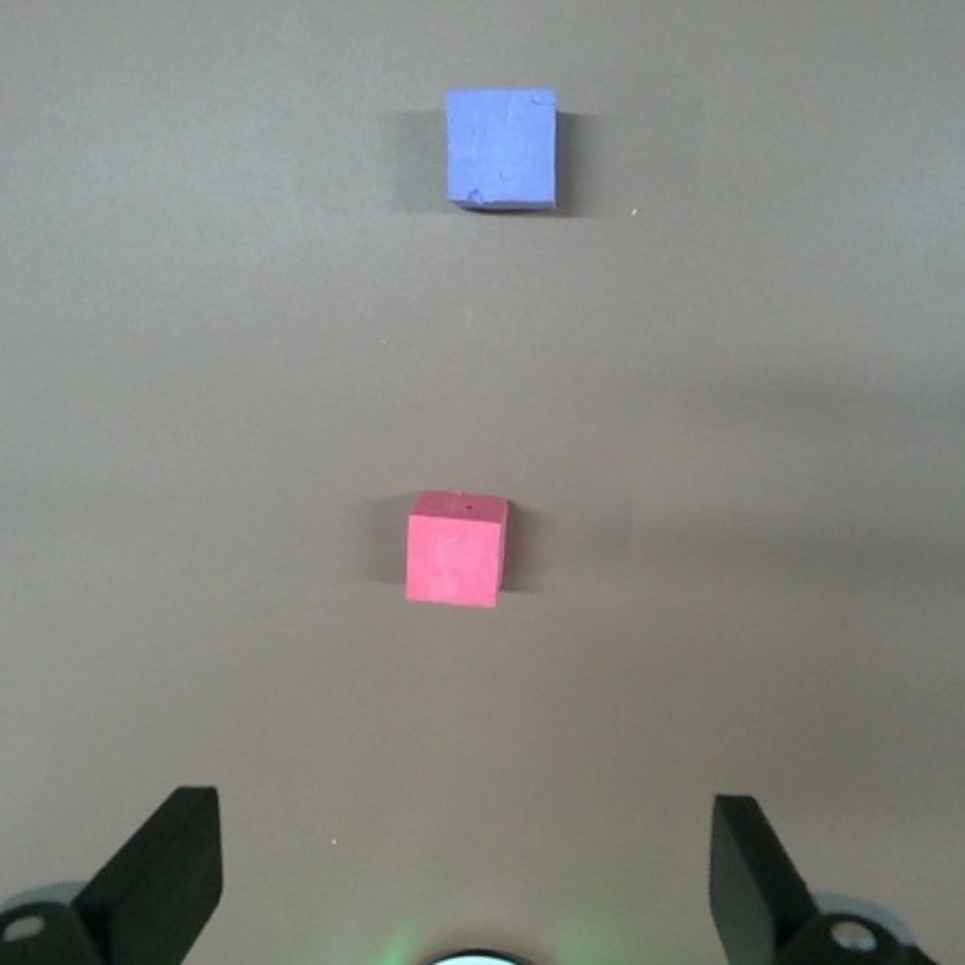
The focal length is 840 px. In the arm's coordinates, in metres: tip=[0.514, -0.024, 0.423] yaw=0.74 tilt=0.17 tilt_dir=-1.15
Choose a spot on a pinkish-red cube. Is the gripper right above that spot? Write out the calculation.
Pinkish-red cube: at (457, 533)
Where the gripper would land: (538, 461)
Gap right in the image ~ -0.050 m
Gap up in the image ~ -0.036 m
Image right, in the arm's axes = (cos(yaw), sin(yaw)) = (cos(0.74), sin(0.74)) = (0.738, 0.674)
Image up, in the arm's axes = (-sin(yaw), cos(yaw)) = (-0.674, 0.738)
Move = gap right * image right + gap up * image up = -0.050 * (0.738, 0.674) + (-0.036) * (-0.674, 0.738) = (-0.013, -0.060) m
New position = tip + move = (0.514, -0.024) + (-0.013, -0.060) = (0.501, -0.084) m
Distance to move = sqrt((-0.013)**2 + (-0.060)**2) = 0.061 m
Lined up (within 0.02 m)? 0.061 >= 0.02, so no
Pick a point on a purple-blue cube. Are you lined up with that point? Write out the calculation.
Purple-blue cube: at (500, 130)
Where the gripper would land: (538, 461)
Gap right in the image ~ -0.016 m
Gap up in the image ~ 0.200 m
Image right, in the arm's axes = (cos(yaw), sin(yaw)) = (cos(0.74), sin(0.74)) = (0.738, 0.674)
Image up, in the arm's axes = (-sin(yaw), cos(yaw)) = (-0.674, 0.738)
Move = gap right * image right + gap up * image up = -0.016 * (0.738, 0.674) + 0.200 * (-0.674, 0.738) = (-0.147, 0.137) m
New position = tip + move = (0.514, -0.024) + (-0.147, 0.137) = (0.367, 0.113) m
Distance to move = sqrt((-0.147)**2 + 0.137**2) = 0.201 m
Lined up (within 0.02 m)? 0.201 >= 0.02, so no
